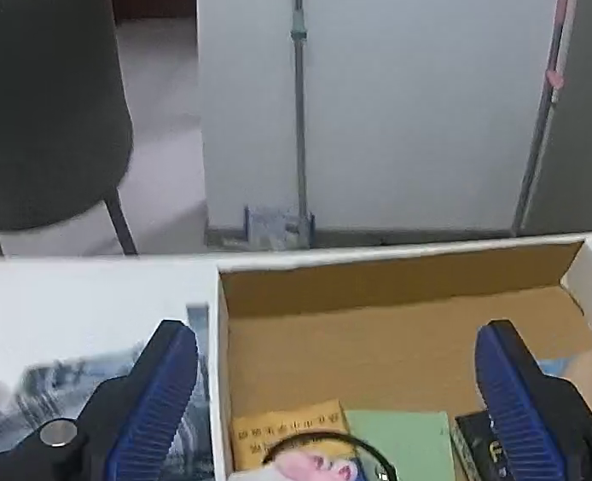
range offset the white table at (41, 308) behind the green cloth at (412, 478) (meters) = 0.10
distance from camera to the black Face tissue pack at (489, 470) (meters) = 0.21
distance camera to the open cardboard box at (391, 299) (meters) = 0.31
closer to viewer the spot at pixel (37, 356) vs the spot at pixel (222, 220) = spot at pixel (37, 356)
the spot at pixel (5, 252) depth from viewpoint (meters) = 1.51
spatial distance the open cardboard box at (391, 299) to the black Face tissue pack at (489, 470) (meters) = 0.13
